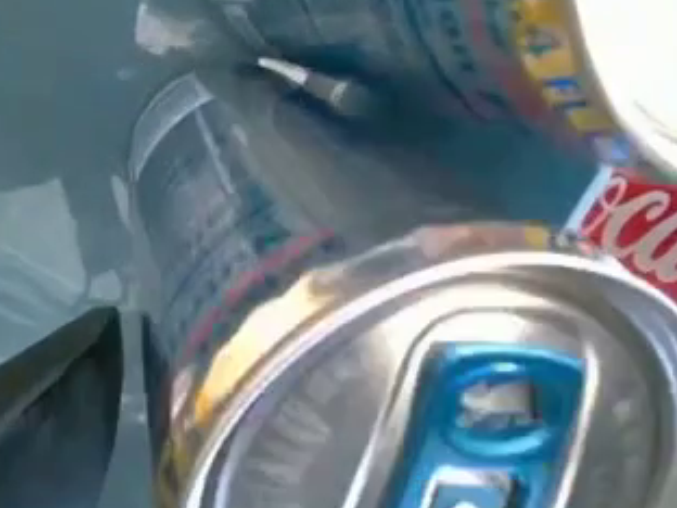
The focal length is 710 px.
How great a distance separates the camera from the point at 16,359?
0.268ft

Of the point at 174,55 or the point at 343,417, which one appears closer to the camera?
the point at 343,417

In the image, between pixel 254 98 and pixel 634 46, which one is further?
pixel 254 98

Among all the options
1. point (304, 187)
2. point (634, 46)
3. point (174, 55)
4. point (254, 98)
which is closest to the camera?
point (634, 46)

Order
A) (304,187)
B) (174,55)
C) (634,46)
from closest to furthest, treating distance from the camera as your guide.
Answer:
1. (634,46)
2. (304,187)
3. (174,55)

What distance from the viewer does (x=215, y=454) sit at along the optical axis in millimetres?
61

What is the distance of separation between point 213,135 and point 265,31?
0.03m

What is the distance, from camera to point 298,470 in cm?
6.3

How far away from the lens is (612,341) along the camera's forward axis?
68mm

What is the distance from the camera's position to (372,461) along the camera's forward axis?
0.212 ft

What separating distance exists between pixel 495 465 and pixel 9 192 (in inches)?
5.60

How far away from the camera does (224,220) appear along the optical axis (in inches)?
3.21

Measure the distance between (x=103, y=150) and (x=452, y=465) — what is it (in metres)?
0.13

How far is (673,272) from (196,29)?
13.2 centimetres

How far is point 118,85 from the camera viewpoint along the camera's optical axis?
0.17 m

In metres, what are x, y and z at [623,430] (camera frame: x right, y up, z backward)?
(0.027, -0.017, -0.072)

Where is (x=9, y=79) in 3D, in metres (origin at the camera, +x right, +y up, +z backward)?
(-0.078, 0.041, -0.158)

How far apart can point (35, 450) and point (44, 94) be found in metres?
0.12

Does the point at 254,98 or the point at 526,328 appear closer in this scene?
the point at 526,328

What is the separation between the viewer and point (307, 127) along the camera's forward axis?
4.09 inches

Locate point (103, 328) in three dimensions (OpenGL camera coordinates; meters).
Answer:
(-0.032, -0.010, -0.094)

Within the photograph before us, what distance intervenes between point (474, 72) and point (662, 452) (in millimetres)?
42

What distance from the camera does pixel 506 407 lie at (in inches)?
2.62
